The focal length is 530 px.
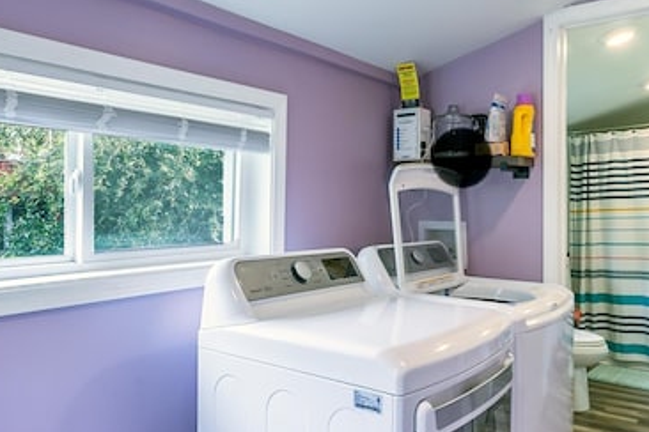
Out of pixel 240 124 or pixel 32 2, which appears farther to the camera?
pixel 240 124

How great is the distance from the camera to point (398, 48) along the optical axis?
2292 mm

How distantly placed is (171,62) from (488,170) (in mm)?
1424

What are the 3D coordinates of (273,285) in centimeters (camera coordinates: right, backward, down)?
(-14, -149, 20)

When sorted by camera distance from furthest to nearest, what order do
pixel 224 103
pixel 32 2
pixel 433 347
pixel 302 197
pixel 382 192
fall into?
pixel 382 192 > pixel 302 197 > pixel 224 103 > pixel 32 2 > pixel 433 347

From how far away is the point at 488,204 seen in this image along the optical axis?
7.90 ft

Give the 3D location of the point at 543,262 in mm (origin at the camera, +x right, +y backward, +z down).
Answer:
(929, -2207, 204)

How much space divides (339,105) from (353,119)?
0.11 meters

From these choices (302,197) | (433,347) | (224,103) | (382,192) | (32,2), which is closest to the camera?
(433,347)

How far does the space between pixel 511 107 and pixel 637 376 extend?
2480mm

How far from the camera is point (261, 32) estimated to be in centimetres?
185

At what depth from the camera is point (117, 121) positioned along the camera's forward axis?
1486 mm

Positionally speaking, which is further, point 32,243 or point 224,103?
point 224,103

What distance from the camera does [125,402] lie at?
145 centimetres

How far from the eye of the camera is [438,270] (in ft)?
6.95

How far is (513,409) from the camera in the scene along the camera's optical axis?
4.67ft

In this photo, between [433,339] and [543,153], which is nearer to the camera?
[433,339]

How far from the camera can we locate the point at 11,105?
50.5 inches

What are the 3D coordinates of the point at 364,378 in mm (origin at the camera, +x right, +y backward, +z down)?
(80, -1023, 322)

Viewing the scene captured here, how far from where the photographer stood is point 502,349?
132cm

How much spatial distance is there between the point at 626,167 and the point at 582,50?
1.47 m

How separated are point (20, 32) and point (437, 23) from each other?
1459 millimetres

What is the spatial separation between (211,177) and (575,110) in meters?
2.99
